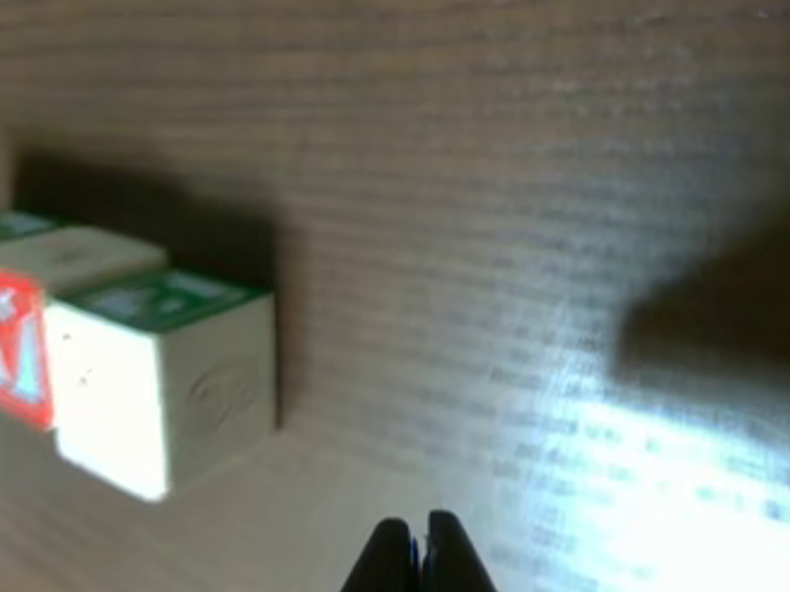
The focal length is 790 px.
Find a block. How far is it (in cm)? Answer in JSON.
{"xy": [160, 334], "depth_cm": 12.7}
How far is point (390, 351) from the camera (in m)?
0.136
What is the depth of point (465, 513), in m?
0.135
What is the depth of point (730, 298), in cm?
10.2
